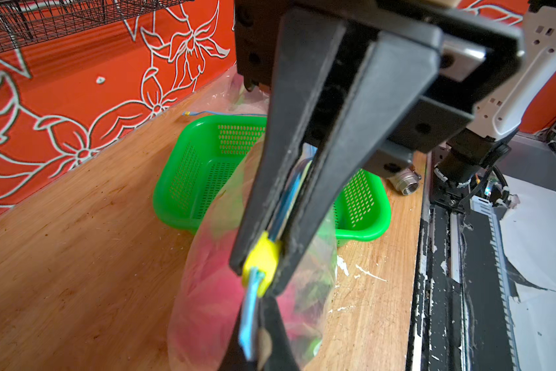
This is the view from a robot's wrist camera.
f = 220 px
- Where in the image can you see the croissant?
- I don't see the croissant anywhere in the frame.
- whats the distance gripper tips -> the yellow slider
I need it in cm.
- About 4.1 centimeters.
